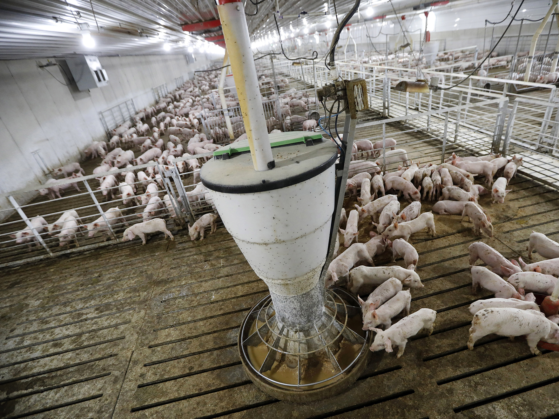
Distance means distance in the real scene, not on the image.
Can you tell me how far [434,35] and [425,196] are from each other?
33992 millimetres

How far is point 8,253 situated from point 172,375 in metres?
5.47

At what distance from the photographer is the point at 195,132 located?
12450 millimetres

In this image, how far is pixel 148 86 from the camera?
23.0 meters

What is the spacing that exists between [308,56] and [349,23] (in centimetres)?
967

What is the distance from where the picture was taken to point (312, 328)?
9.85 ft

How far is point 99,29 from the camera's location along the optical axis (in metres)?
8.71

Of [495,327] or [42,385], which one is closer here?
[495,327]

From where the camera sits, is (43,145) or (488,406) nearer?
(488,406)

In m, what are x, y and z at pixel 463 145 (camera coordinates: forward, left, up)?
(7.21, -4.81, 1.68)

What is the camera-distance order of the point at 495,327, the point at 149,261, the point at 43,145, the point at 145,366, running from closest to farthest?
the point at 495,327 < the point at 145,366 < the point at 149,261 < the point at 43,145

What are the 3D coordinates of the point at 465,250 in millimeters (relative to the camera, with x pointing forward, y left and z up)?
(4131, -2786, -611)

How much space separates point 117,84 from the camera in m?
17.5

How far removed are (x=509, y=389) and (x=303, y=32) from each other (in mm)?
33677

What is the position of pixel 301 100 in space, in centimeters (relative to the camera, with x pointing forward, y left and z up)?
(1419, -115, 541)

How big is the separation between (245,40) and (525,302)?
3634 mm

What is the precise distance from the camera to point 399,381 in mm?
2734

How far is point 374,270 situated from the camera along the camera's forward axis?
12.1 feet

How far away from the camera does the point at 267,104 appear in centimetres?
1170

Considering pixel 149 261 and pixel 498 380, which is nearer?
pixel 498 380

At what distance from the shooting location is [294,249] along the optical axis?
7.13ft

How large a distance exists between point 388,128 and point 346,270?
7426 millimetres

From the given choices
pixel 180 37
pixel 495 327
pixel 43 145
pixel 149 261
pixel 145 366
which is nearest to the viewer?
pixel 495 327
